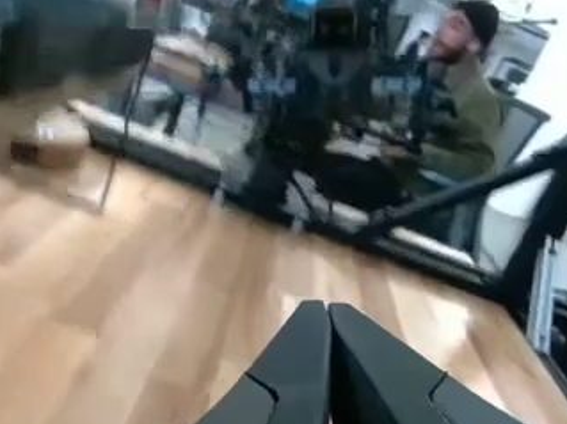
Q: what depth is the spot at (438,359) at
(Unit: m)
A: 0.52 metres.
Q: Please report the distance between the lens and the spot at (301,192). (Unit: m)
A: 0.75 metres.
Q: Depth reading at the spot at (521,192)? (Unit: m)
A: 0.79 metres.
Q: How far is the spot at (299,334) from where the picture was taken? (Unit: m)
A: 0.09 metres.
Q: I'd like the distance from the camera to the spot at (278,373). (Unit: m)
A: 0.07 metres.
